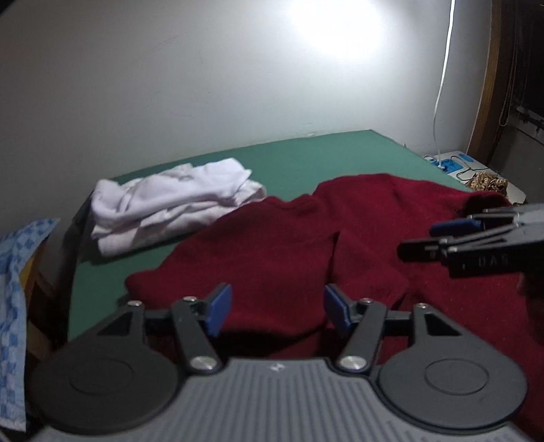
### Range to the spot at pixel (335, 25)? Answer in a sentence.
It's 19.8 inches away.

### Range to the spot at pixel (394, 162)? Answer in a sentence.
It's 21.9 inches away.

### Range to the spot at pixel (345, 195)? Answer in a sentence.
It's 16.2 inches away.

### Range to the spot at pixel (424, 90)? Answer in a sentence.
It's 29.2 inches away.

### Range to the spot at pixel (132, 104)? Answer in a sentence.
It's 17.4 inches away.

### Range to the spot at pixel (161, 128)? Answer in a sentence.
It's 19.9 inches away.

